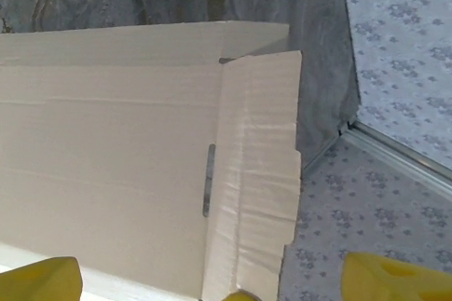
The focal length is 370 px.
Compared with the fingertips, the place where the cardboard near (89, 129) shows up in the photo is higher.
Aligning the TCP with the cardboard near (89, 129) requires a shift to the left.
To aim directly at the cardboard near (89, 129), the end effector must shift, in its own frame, down.
